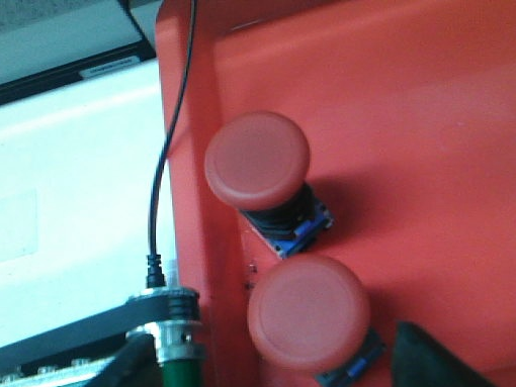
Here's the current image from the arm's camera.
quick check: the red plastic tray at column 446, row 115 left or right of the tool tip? I'm going with right.
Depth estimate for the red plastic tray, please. The red plastic tray sits about 24.9 centimetres away.
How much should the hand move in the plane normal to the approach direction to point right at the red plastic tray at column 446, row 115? Shift 8.6 centimetres right and 3.8 centimetres up.
